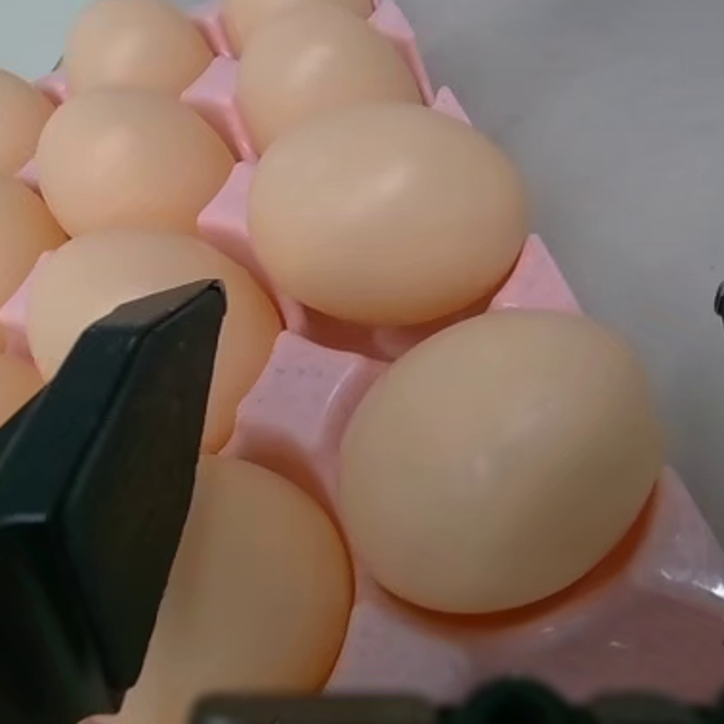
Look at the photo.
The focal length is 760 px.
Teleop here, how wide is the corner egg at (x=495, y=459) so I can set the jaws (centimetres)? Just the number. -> 4.4
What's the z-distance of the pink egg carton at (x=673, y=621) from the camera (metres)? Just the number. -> 0.092
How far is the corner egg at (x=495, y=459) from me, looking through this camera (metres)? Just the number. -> 0.088
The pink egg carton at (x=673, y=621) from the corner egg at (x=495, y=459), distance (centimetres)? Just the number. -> 3.1
